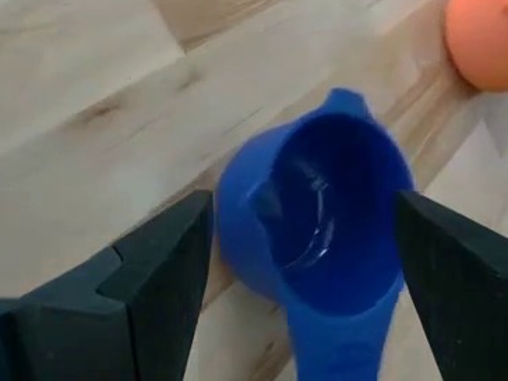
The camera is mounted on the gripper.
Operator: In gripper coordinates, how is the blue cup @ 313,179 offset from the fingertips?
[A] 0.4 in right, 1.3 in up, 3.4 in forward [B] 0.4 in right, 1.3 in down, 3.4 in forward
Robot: B
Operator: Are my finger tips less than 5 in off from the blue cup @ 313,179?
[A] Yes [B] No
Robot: A
